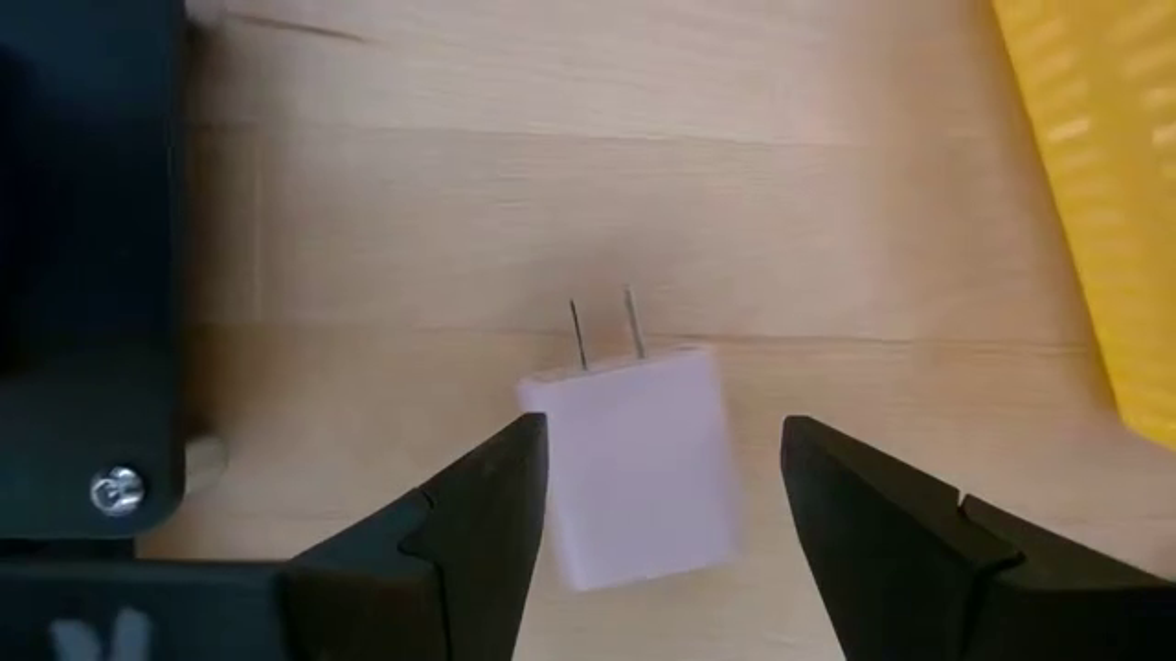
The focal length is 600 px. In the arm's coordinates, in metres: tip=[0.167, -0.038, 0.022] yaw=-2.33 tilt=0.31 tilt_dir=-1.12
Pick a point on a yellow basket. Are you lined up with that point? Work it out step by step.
Yellow basket: at (1092, 46)
Spot straight below the gripper: (635, 425)
Offset right in the picture ≈ 0.094 m
Offset up in the picture ≈ 0.078 m
Picture right, in the arm's axes = (cos(yaw), sin(yaw)) = (cos(-2.33), sin(-2.33)) = (-0.688, -0.725)
Picture up, in the arm's axes = (-sin(yaw), cos(yaw)) = (0.725, -0.688)
Move = offset right × picture right + offset up × picture up = 0.094 × (-0.688, -0.725) + 0.078 × (0.725, -0.688) = (-0.008, -0.122) m
Goal = tip + move = (0.167, -0.038) + (-0.008, -0.122) = (0.159, -0.160) m
Distance to move = √((-0.008)² + (-0.122)²) = 0.122 m
Lined up (within 0.02 m)? 0.122 ≥ 0.02, so no
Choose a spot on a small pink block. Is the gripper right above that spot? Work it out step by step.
Small pink block: at (644, 520)
Spot straight below the gripper: (635, 425)
Offset right in the picture ≈ 0.002 m
Offset up in the picture ≈ -0.020 m
Picture right, in the arm's axes = (cos(yaw), sin(yaw)) = (cos(-2.33), sin(-2.33)) = (-0.688, -0.725)
Picture up, in the arm's axes = (-sin(yaw), cos(yaw)) = (0.725, -0.688)
Move = offset right × picture right + offset up × picture up = 0.002 × (-0.688, -0.725) + (-0.020) × (0.725, -0.688) = (-0.016, 0.012) m
Goal = tip + move = (0.167, -0.038) + (-0.016, 0.012) = (0.151, -0.026) m
Distance to move = √((-0.016)² + 0.012²) = 0.02000 m
Lined up (within 0.02 m)? 0.02000 ≥ 0.02, so no
